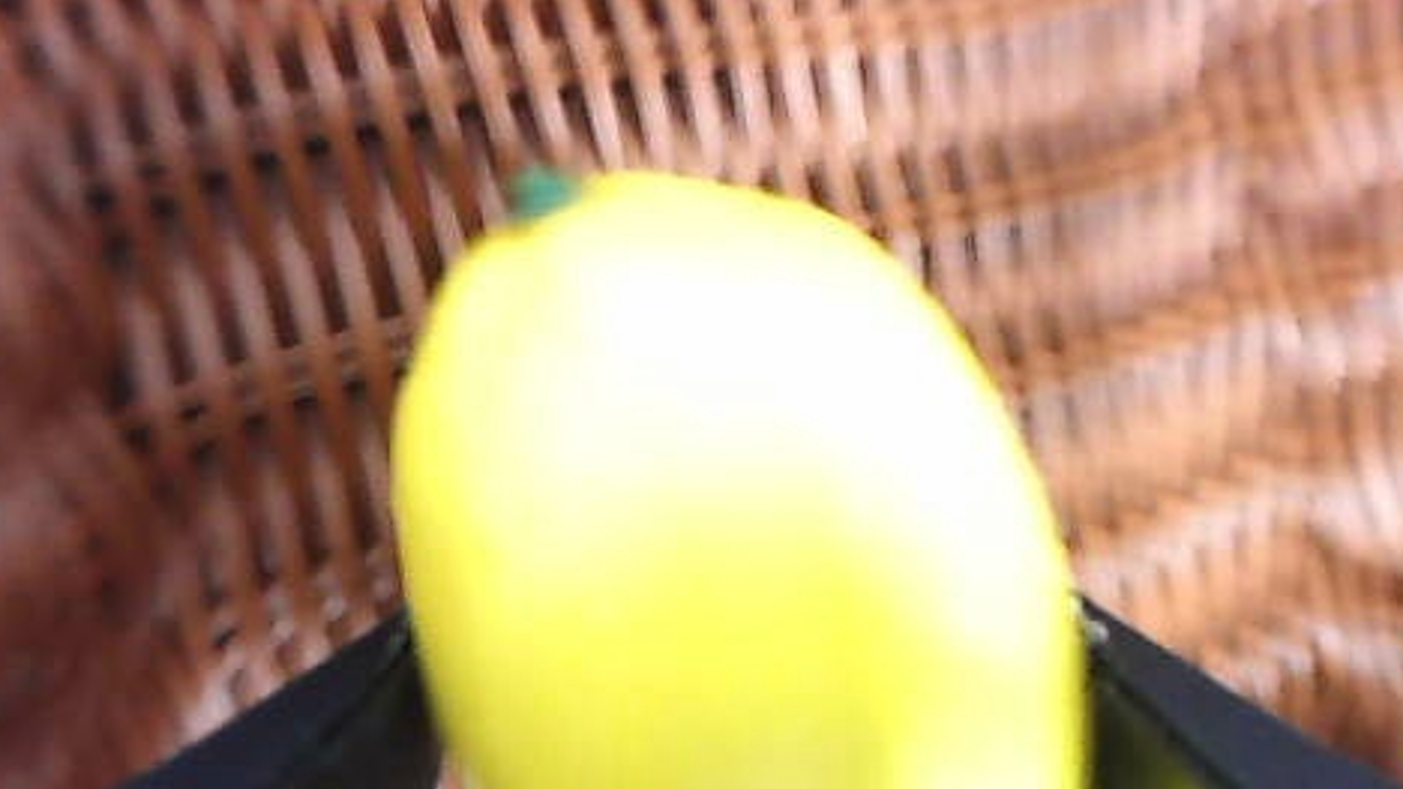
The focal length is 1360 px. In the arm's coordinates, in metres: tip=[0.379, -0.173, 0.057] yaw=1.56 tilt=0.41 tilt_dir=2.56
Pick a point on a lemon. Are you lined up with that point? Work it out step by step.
Lemon: pixel (741, 601)
Spot straight below the gripper: (759, 686)
Gap right in the image ~ -0.008 m
Gap up in the image ~ 0.013 m
Image right, in the arm's axes = (cos(yaw), sin(yaw)) = (cos(1.56), sin(1.56)) = (0.011, 1.000)
Image up, in the arm's axes = (-sin(yaw), cos(yaw)) = (-1.000, 0.011)
Move = gap right * image right + gap up * image up = -0.008 * (0.011, 1.000) + 0.013 * (-1.000, 0.011) = (-0.013, -0.008) m
Target = tip + move = (0.379, -0.173) + (-0.013, -0.008) = (0.366, -0.181) m
Length of the move = sqrt((-0.013)**2 + (-0.008)**2) = 0.015 m
Lined up (within 0.02 m)? 0.015 < 0.02, so yes
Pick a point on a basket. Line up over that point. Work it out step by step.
Basket: pixel (1269, 88)
Spot straight below the gripper: (759, 686)
Gap right in the image ~ 0.069 m
Gap up in the image ~ 0.061 m
Image right, in the arm's axes = (cos(yaw), sin(yaw)) = (cos(1.56), sin(1.56)) = (0.011, 1.000)
Image up, in the arm's axes = (-sin(yaw), cos(yaw)) = (-1.000, 0.011)
Move = gap right * image right + gap up * image up = 0.069 * (0.011, 1.000) + 0.061 * (-1.000, 0.011) = (-0.060, 0.070) m
Target = tip + move = (0.379, -0.173) + (-0.060, 0.070) = (0.319, -0.103) m
Length of the move = sqrt((-0.060)**2 + 0.070**2) = 0.092 m
Lined up to begin with (within 0.02 m)? 0.092 >= 0.02, so no
